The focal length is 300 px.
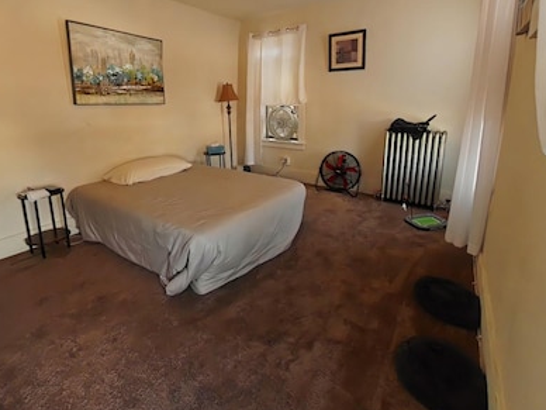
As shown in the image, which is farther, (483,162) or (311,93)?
(311,93)

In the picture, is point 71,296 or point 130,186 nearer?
point 71,296

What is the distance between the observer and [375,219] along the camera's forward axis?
10.3 ft

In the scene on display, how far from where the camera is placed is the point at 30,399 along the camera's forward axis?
1409 mm

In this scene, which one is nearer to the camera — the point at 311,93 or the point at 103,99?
the point at 103,99

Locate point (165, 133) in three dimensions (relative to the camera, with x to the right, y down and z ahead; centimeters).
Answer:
(-132, -92, 348)

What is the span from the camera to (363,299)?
6.60ft

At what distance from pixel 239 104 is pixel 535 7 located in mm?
3712

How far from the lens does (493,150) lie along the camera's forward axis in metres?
2.10

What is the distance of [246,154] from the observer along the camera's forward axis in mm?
4480

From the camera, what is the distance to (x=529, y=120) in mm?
1340

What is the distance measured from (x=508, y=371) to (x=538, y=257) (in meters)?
0.47

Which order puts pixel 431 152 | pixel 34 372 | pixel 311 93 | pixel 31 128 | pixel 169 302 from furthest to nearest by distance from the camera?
pixel 311 93
pixel 431 152
pixel 31 128
pixel 169 302
pixel 34 372

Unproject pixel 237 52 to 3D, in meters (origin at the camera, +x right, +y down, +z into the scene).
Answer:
(-0.55, -2.33, 4.13)

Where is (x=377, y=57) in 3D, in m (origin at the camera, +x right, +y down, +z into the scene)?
(1.21, -1.76, 3.25)

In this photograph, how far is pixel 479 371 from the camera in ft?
5.09

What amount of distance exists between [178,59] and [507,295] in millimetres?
3641

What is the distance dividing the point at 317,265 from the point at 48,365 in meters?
1.66

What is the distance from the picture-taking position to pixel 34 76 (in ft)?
7.56

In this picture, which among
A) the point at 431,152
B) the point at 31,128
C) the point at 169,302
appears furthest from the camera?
the point at 431,152

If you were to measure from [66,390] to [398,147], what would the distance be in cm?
329

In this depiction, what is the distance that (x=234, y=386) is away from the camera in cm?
149

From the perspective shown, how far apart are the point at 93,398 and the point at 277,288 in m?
1.10
